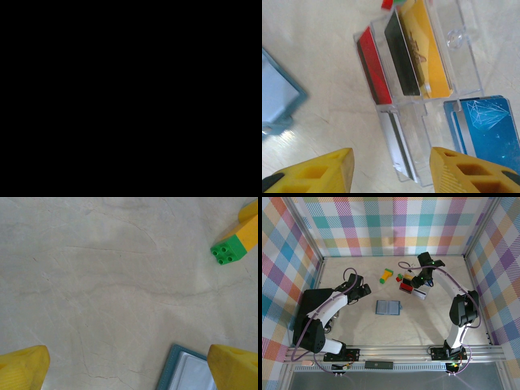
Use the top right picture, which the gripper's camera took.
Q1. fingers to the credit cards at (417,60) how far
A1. 95 mm

